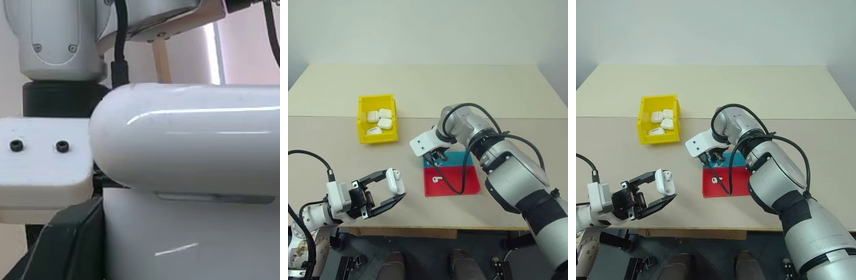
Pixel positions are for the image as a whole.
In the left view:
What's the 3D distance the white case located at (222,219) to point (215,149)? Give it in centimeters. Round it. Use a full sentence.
The Euclidean distance from the white case located at (222,219) to point (215,149) measures 2 cm.
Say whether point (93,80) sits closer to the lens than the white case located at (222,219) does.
No.
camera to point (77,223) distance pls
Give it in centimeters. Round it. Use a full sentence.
From where the picture was taken, point (77,223) is about 8 cm away.
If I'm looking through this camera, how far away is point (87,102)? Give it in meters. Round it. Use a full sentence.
The camera sees point (87,102) at a depth of 0.24 m.
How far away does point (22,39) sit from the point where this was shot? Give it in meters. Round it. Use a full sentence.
In camera coordinates, point (22,39) has a depth of 0.23 m.
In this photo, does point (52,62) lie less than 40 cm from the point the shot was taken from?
Yes.
